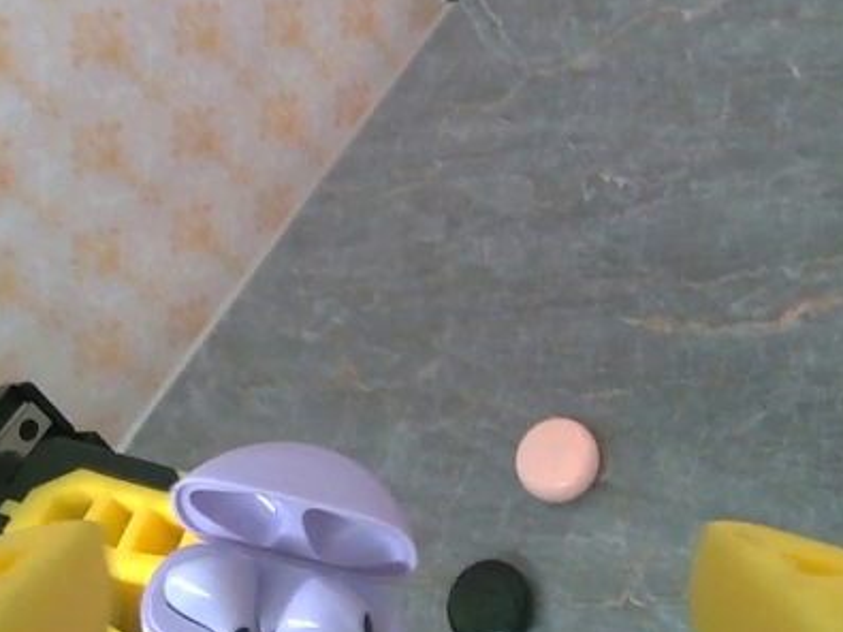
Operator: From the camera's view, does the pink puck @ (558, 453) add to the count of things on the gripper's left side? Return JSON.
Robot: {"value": "no"}
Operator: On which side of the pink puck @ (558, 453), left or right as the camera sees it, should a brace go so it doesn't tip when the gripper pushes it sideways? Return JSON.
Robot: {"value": "right"}
